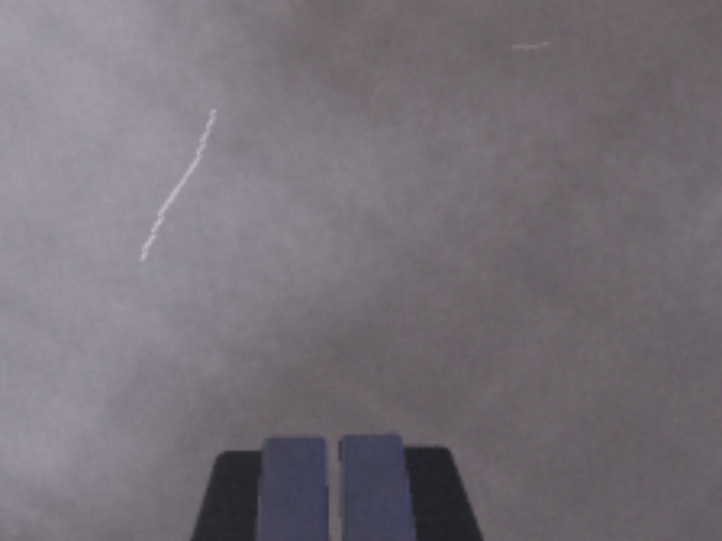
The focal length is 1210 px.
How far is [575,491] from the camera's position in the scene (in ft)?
0.436

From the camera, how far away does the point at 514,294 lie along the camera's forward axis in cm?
12.3

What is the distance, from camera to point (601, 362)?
0.127 metres

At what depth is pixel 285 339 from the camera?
0.123 meters

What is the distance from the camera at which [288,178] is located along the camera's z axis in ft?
0.381
